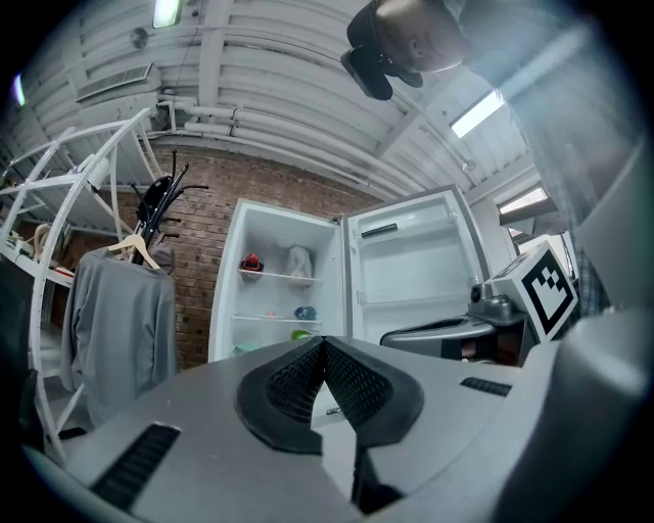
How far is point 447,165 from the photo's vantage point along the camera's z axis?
1769 mm

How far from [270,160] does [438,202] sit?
1.649 metres

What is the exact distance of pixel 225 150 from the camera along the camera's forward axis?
1.262 m

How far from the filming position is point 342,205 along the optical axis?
1.651 metres

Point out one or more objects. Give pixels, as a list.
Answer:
- grey shirt (121, 328)

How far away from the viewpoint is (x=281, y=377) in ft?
0.197

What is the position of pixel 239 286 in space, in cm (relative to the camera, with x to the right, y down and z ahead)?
(-43.6, 14.3, 72.6)

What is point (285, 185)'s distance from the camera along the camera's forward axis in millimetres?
1418

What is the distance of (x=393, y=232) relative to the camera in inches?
19.08

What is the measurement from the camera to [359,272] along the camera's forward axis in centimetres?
55.3

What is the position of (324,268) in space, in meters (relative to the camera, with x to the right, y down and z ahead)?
(-0.001, 0.049, 0.793)

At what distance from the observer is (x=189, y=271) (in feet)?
2.825

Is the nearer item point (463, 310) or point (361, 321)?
point (463, 310)

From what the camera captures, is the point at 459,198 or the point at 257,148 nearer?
the point at 459,198

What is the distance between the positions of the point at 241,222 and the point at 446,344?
66.2 cm

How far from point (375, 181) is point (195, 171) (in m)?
1.946

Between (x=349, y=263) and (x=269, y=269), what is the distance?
0.582 m

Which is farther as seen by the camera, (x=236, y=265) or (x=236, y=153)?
(x=236, y=153)
